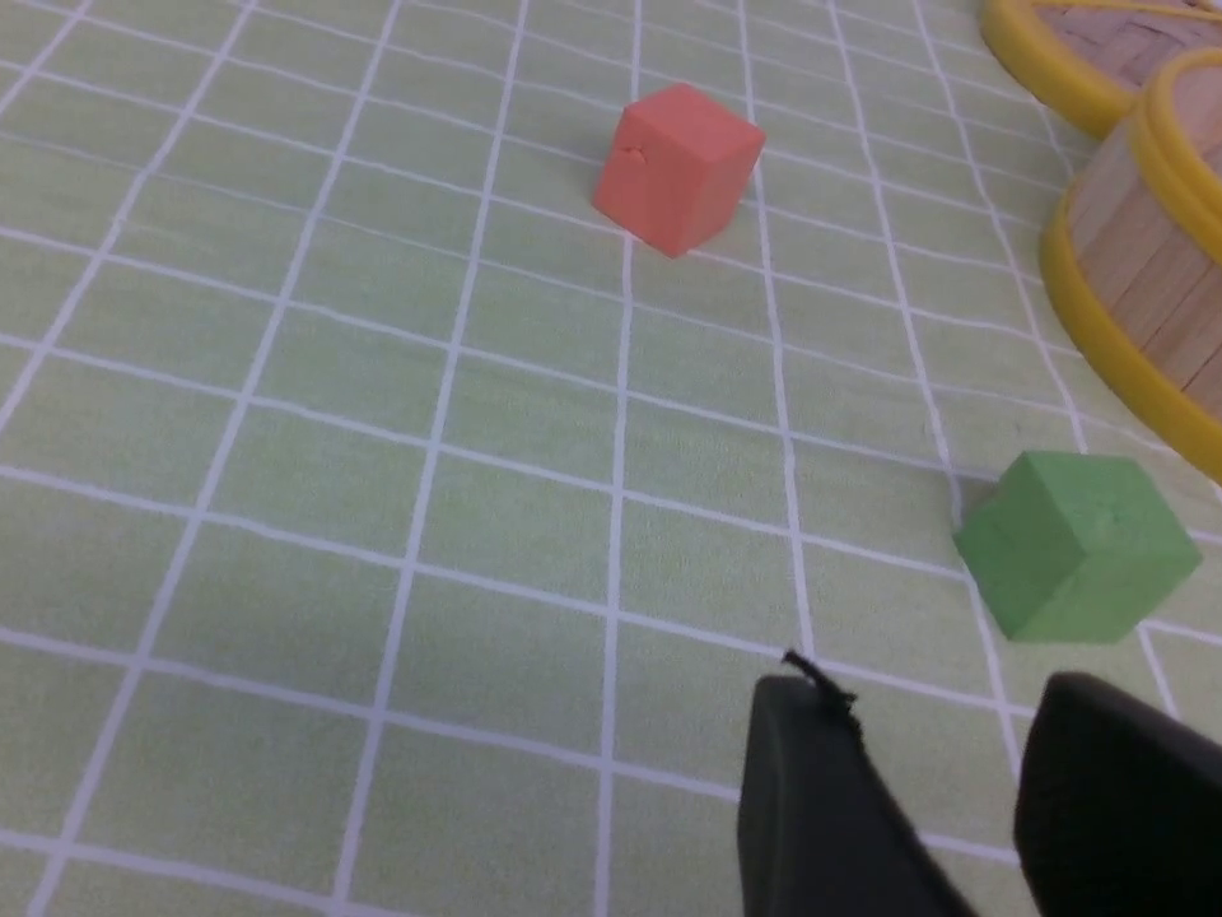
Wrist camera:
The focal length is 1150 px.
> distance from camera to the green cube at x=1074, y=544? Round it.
27 cm
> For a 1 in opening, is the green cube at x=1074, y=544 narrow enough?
no
